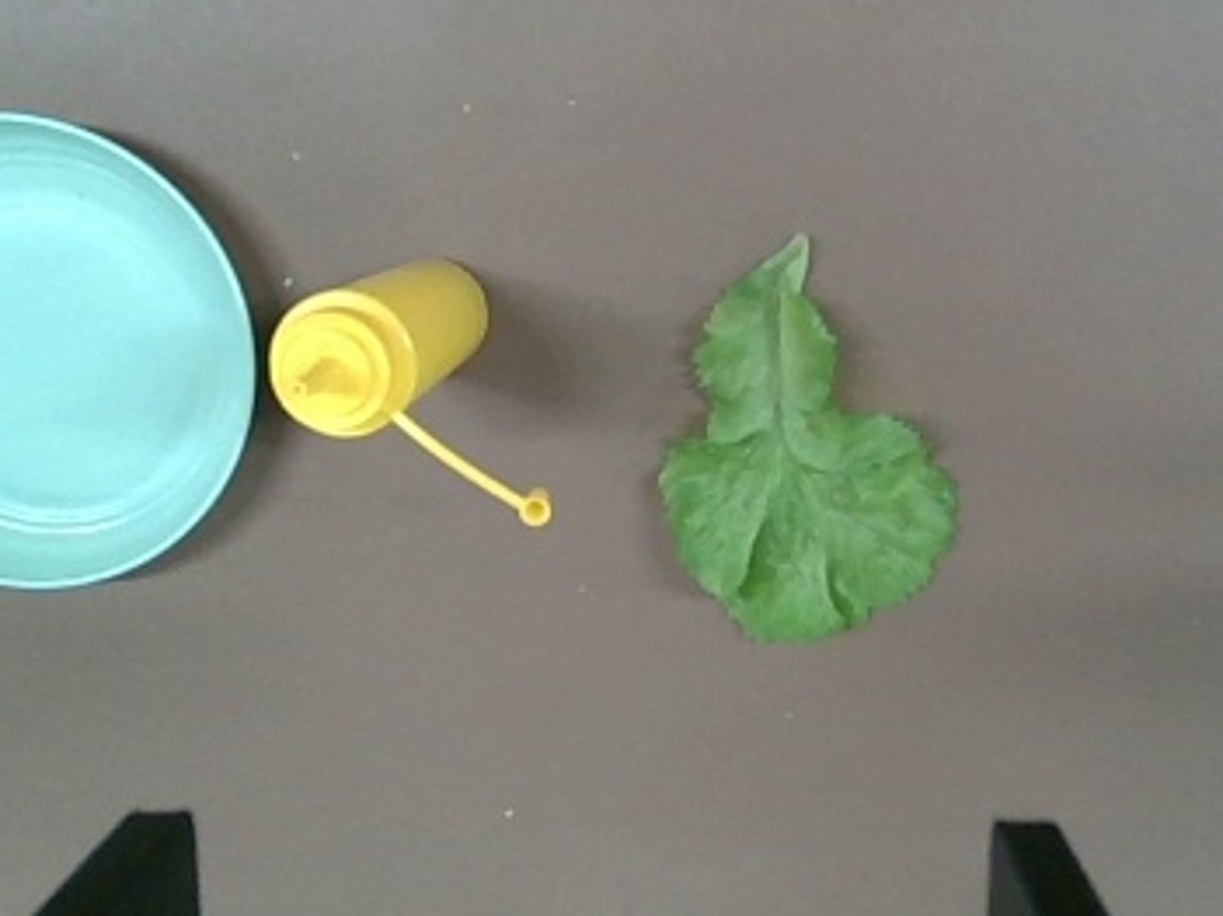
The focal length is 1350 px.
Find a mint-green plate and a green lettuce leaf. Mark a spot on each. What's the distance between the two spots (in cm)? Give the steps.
Mint-green plate: pixel (15, 322), depth ~ 56.5 cm
Green lettuce leaf: pixel (813, 510), depth ~ 56.6 cm
Difference in the image plane ~ 34.5 cm
Depth difference = 56.6 - 56.5 = 0.1 cm
Straight-line distance = sqrt(difference in the image plane**2 + depth difference**2) = sqrt(34.5**2 + 0.1**2) = 34.5 cm
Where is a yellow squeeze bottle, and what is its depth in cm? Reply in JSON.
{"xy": [364, 346], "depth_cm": 41.9}
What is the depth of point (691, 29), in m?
0.543
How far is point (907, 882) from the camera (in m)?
0.604
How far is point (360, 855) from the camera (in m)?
0.610
